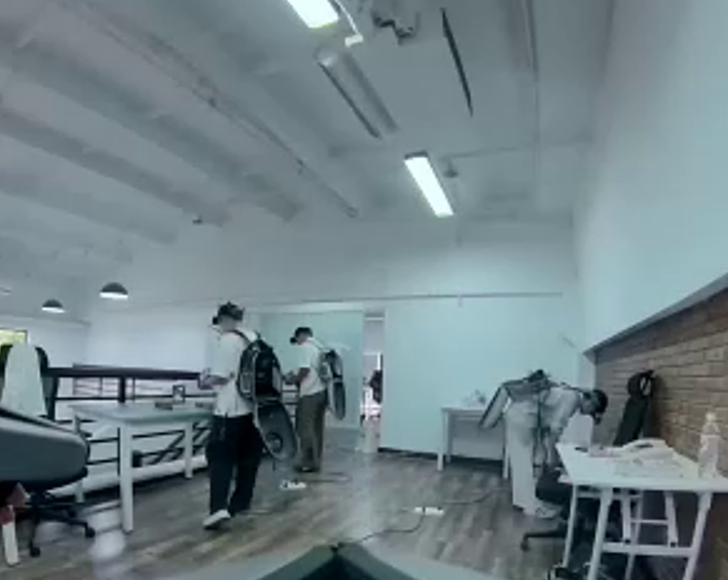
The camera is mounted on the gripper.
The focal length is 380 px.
(1) camera to the point at x=56, y=378 distance pls
(Unit: meters) Reply in plain English.
Solution: The point at x=56, y=378 sits about 1.97 m away.
(2) Can you estimate how far the point at x=566, y=338 is from the point at x=218, y=243 in meters? Reply in plain English.
Solution: ~4.80 m
(3) Depth of the point at x=434, y=51 from the viewer in meters? Reply in plain English.
Solution: Around 1.89 m.
(4) Is it the case that the point at x=218, y=243 is closer to the camera than the point at x=679, y=213?
Solution: No
(5) Estimate the camera's range to the point at x=684, y=348. (Unit: meters) Reply in plain English.
Solution: 1.50 m, roughly.
(6) Which is closer to the camera if you compare the point at x=191, y=361 and the point at x=566, y=338? Reply in plain English.
Solution: It looks like the point at x=566, y=338 is nearer.
